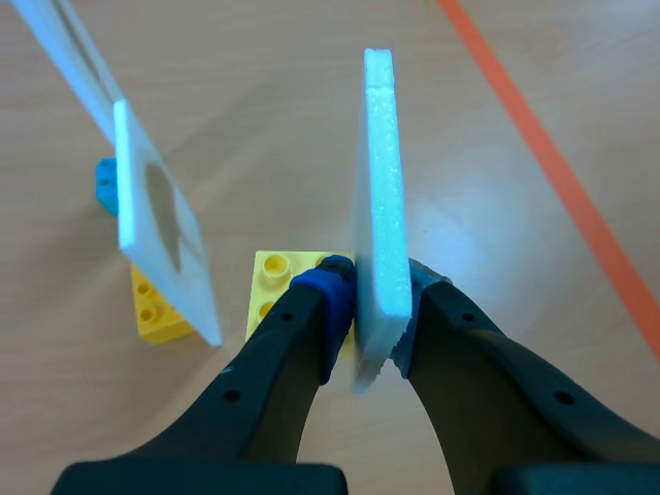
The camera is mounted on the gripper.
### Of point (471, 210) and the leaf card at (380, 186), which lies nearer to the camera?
the leaf card at (380, 186)

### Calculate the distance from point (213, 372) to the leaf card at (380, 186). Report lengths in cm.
17cm

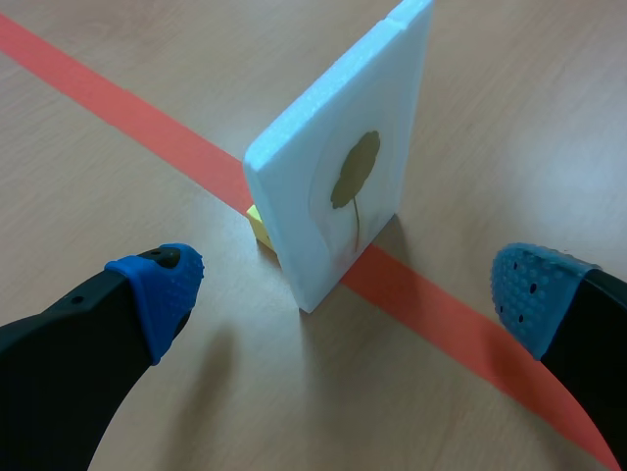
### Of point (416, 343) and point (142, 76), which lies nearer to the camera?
point (416, 343)

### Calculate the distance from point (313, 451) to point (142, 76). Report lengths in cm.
19cm

